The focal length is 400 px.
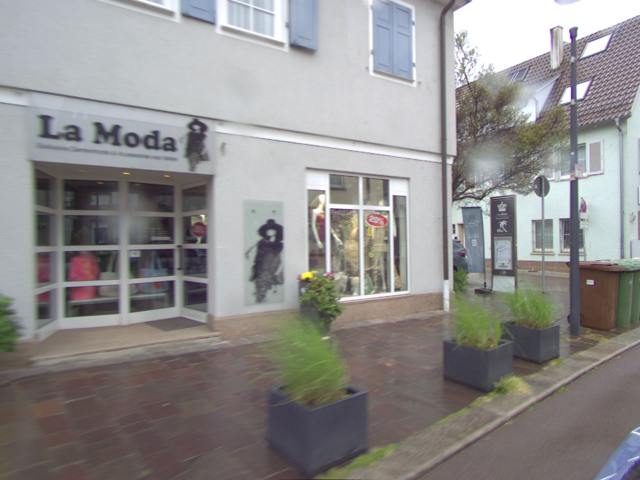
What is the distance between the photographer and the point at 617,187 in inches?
611

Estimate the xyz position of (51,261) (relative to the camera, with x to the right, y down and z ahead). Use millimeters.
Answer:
(-3940, 297, 5895)

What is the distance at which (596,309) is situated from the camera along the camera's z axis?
6444 millimetres

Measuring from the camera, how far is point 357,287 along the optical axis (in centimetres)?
730

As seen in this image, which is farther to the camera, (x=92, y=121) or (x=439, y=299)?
(x=439, y=299)

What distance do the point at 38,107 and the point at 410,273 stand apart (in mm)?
6180

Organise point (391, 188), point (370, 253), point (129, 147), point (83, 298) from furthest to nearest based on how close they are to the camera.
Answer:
point (370, 253)
point (391, 188)
point (83, 298)
point (129, 147)

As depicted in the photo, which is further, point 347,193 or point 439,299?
point 347,193

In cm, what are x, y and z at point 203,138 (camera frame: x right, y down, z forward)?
(-162, -135, 551)

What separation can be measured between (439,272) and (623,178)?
40.7 ft

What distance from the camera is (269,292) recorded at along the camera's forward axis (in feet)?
19.9

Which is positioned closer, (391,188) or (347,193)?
(391,188)

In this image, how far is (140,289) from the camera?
672cm

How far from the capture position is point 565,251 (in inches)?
681

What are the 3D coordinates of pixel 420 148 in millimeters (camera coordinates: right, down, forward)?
(1949, -1709, 7641)

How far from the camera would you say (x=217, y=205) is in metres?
5.64

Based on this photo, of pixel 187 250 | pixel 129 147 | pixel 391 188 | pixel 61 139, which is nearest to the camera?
pixel 61 139

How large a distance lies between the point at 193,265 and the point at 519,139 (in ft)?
29.3

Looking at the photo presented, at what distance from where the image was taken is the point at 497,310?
65.5 ft

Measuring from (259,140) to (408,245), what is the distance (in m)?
3.42

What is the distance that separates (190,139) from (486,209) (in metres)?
8.80

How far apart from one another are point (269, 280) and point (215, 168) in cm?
176

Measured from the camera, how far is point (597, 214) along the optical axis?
53.1 feet
